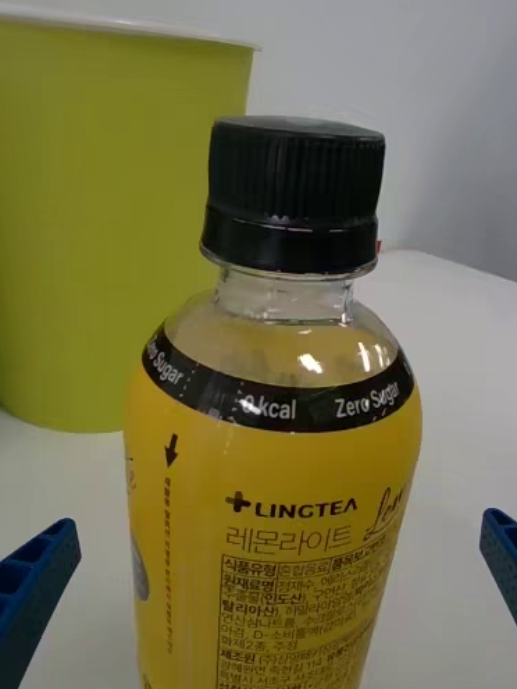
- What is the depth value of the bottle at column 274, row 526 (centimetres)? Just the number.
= 9.0
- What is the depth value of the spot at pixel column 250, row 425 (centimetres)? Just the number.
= 8.7
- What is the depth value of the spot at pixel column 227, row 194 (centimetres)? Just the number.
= 9.0
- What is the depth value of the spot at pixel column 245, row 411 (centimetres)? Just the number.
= 8.8
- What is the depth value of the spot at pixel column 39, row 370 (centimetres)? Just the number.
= 33.2
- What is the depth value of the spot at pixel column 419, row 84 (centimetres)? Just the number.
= 68.6
